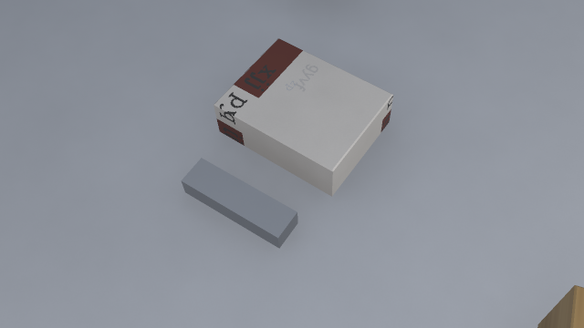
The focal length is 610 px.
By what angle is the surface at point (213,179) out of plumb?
90°
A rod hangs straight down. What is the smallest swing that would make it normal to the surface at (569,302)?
88°
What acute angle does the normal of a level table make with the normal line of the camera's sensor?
33°
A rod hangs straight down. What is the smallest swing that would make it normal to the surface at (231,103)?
0°
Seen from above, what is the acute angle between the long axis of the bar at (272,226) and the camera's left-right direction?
34°
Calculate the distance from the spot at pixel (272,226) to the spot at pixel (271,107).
7 cm
